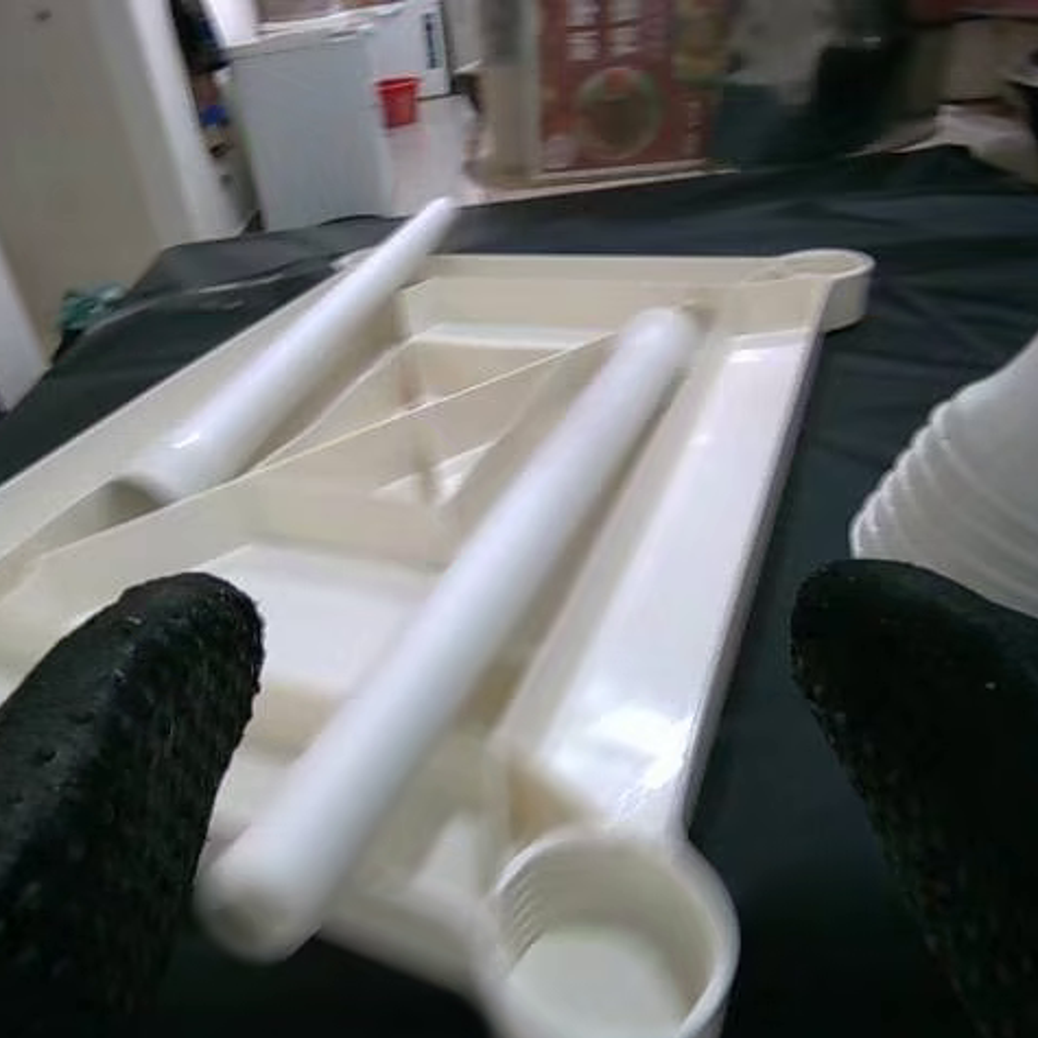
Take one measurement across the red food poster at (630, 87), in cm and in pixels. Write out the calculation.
Real size ≈ 18.5 cm
Opposite edges: (540, 87), (717, 87)
Size in the image = 717 - 540 = 177 px
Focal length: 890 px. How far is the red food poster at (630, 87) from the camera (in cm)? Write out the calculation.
Depth = focal length × real size / size in the image = 890 × 18.5 / 177 = 93.0 cm
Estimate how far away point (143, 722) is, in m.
0.073
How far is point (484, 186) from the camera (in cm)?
100.5
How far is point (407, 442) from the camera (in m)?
0.432
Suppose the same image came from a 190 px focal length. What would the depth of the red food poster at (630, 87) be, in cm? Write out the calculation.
Depth = focal length × real size / size in the image = 190 × 18.5 / 177 = 19.9 cm
